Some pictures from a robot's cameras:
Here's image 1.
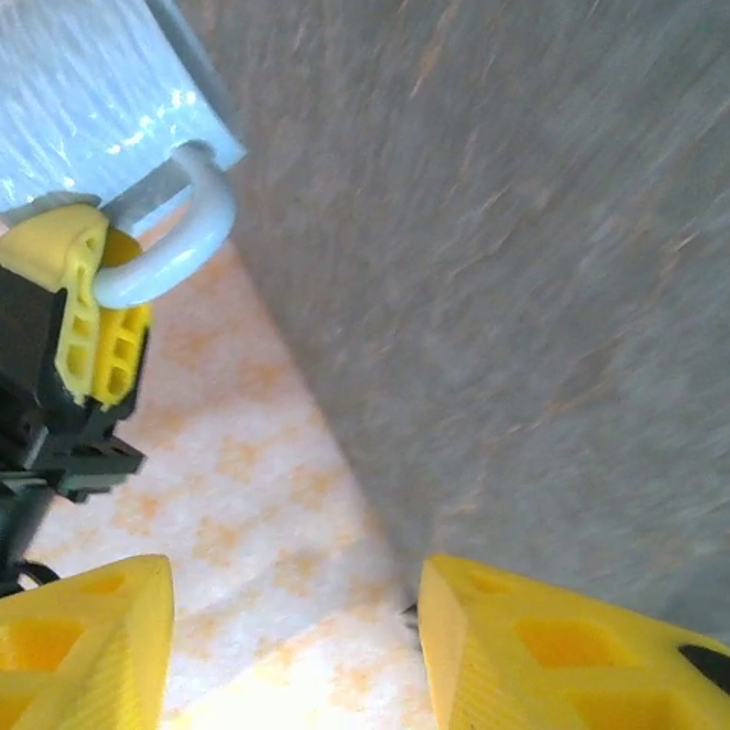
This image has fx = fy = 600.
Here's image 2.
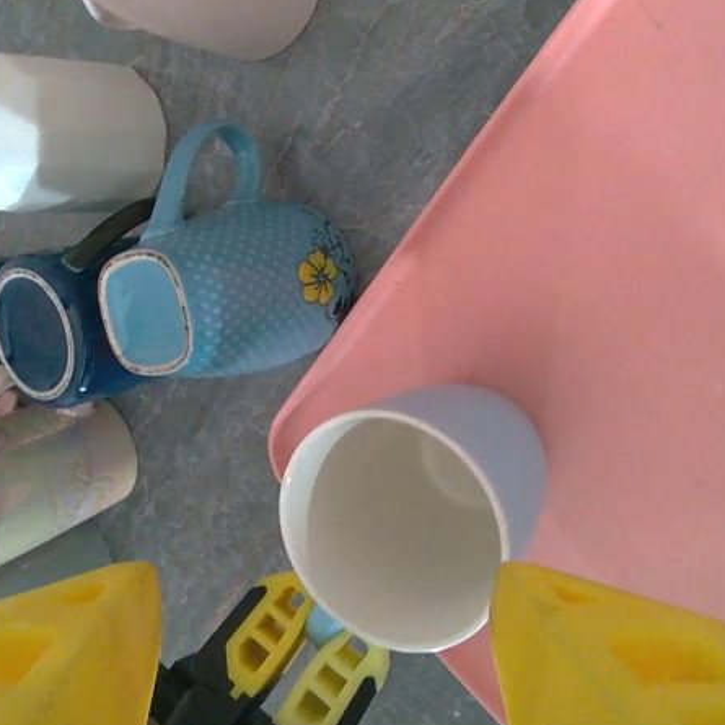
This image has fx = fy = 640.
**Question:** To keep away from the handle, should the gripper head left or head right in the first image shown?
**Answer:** right

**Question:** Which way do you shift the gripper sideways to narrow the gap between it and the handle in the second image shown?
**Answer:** left

